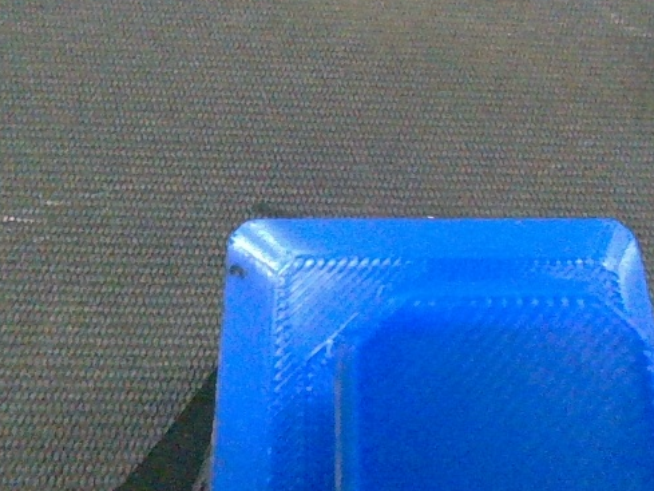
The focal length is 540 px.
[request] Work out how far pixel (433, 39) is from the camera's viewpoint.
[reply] 16.6 cm
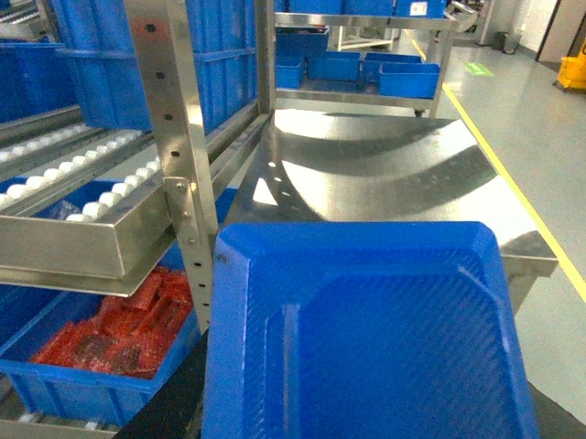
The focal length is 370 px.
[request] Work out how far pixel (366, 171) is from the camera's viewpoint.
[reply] 81.1 cm
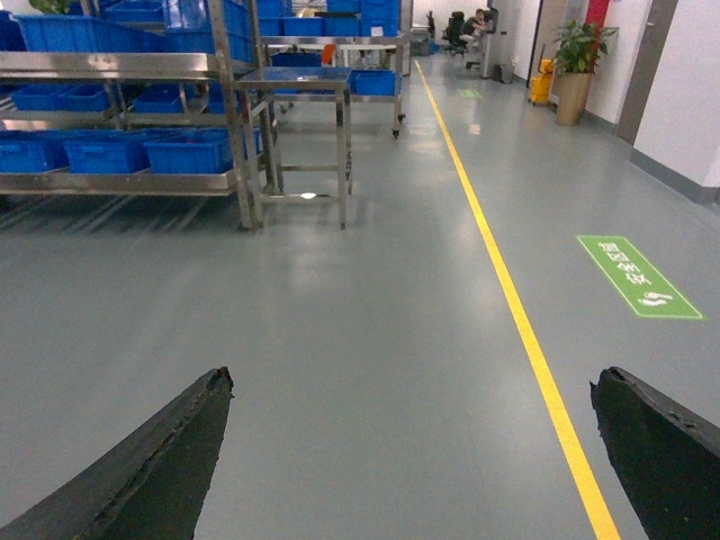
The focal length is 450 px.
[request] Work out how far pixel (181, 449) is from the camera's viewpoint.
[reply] 7.7 cm
